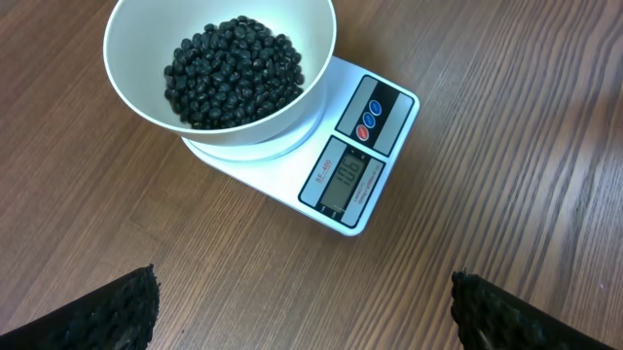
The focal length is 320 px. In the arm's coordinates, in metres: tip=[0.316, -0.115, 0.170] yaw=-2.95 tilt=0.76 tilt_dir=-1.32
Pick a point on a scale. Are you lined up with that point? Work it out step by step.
Scale: at (318, 166)
Where the gripper would land if it went straight down: (322, 279)
Offset right in the image ≈ -0.003 m
Offset up in the image ≈ 0.094 m
Image right, in the arm's axes = (cos(yaw), sin(yaw)) = (cos(-2.95), sin(-2.95)) = (-0.982, -0.190)
Image up, in the arm's axes = (-sin(yaw), cos(yaw)) = (0.190, -0.982)
Move = offset right * image right + offset up * image up = -0.003 * (-0.982, -0.190) + 0.094 * (0.190, -0.982) = (0.021, -0.092) m
Target = tip + move = (0.316, -0.115) + (0.021, -0.092) = (0.337, -0.207) m
Length of the move = sqrt(0.021^2 + (-0.092)^2) = 0.094 m
Lined up (within 0.02 m)? 0.094 >= 0.02, so no
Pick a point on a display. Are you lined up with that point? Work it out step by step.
Display: at (348, 170)
Where the gripper would land if it went straight down: (322, 279)
Offset right in the image ≈ 0.024 m
Offset up in the image ≈ 0.092 m
Image right, in the arm's axes = (cos(yaw), sin(yaw)) = (cos(-2.95), sin(-2.95)) = (-0.982, -0.190)
Image up, in the arm's axes = (-sin(yaw), cos(yaw)) = (0.190, -0.982)
Move = offset right * image right + offset up * image up = 0.024 * (-0.982, -0.190) + 0.092 * (0.190, -0.982) = (-0.006, -0.095) m
Target = tip + move = (0.316, -0.115) + (-0.006, -0.095) = (0.310, -0.210) m
Length of the move = sqrt((-0.006)^2 + (-0.095)^2) = 0.095 m
Lined up (within 0.02 m)? 0.095 >= 0.02, so no
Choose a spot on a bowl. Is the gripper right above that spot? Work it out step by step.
Bowl: at (150, 23)
Where the gripper would land if it went straight down: (322, 279)
Offset right in the image ≈ -0.140 m
Offset up in the image ≈ 0.199 m
Image right, in the arm's axes = (cos(yaw), sin(yaw)) = (cos(-2.95), sin(-2.95)) = (-0.982, -0.190)
Image up, in the arm's axes = (-sin(yaw), cos(yaw)) = (0.190, -0.982)
Move = offset right * image right + offset up * image up = -0.140 * (-0.982, -0.190) + 0.199 * (0.190, -0.982) = (0.175, -0.169) m
Target = tip + move = (0.316, -0.115) + (0.175, -0.169) = (0.491, -0.284) m
Length of the move = sqrt(0.175^2 + (-0.169)^2) = 0.243 m
Lined up (within 0.02 m)? 0.243 >= 0.02, so no
